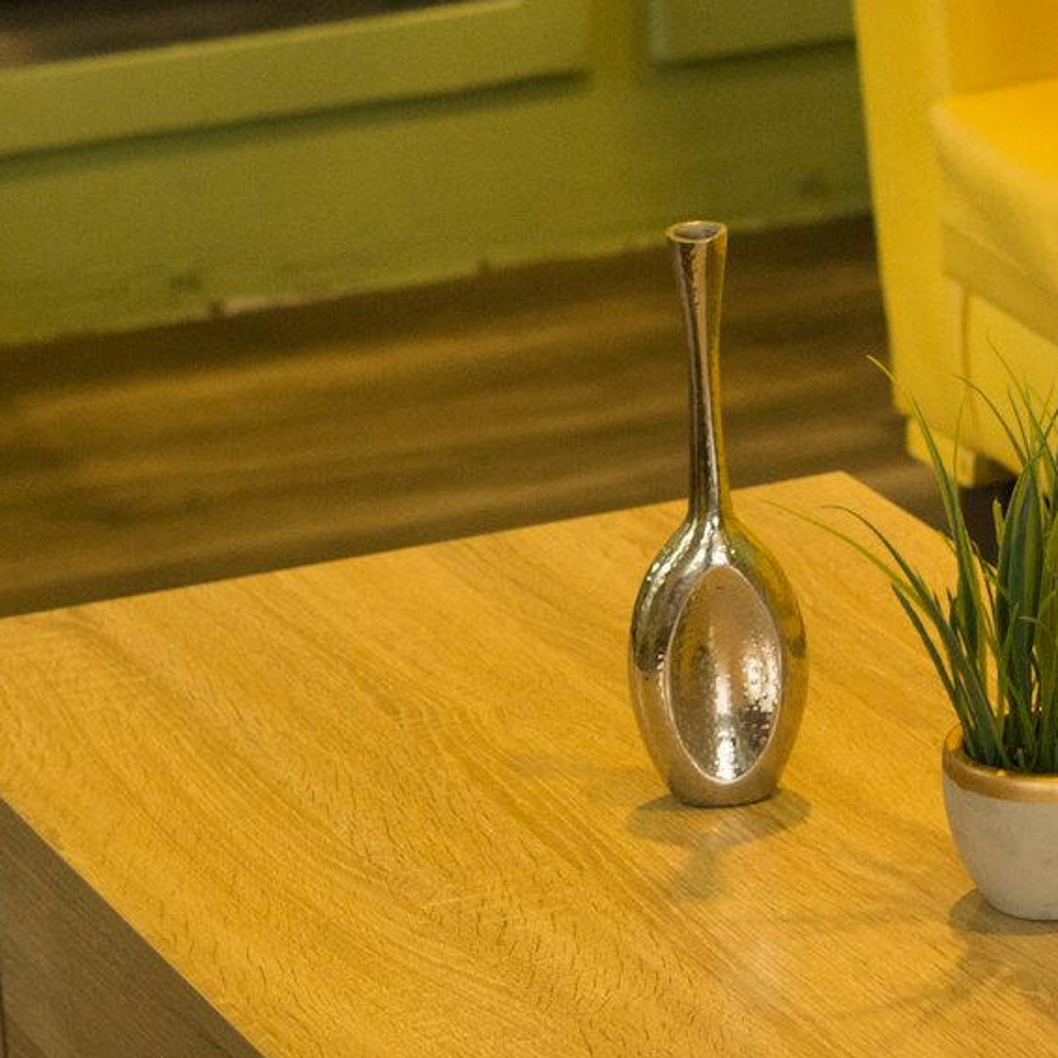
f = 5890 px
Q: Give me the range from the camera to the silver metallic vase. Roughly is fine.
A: roughly 10 feet
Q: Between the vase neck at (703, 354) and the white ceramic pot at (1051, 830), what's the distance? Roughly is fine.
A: roughly 1 foot
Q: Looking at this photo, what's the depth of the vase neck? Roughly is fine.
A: roughly 10 feet
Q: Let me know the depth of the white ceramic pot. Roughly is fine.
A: roughly 10 feet
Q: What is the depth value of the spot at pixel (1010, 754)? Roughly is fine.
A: roughly 10 feet
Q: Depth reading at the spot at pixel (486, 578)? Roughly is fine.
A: roughly 11 feet
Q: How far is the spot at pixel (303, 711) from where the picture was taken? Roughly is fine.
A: roughly 11 feet
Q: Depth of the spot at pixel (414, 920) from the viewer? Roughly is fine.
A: roughly 10 feet
